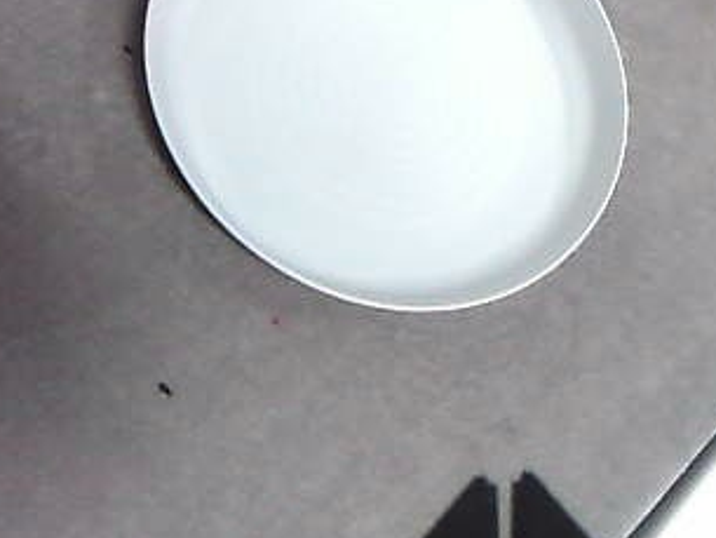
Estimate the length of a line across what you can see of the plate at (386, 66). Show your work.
Actual span ≈ 18.6 cm
Edges: (149, 79), (623, 79)
Apparent span = 623 − 149 = 474 px
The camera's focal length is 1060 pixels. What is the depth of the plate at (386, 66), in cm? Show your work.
Distance = focal length × actual span ÷ apparent span = 1060 × 18.6 ÷ 474 = 41.6 cm
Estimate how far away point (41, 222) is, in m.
0.357
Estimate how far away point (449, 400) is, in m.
0.393
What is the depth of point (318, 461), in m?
0.369
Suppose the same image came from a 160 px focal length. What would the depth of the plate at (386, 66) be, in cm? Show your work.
Distance = focal length × actual span ÷ apparent span = 160 × 18.6 ÷ 474 = 6.3 cm
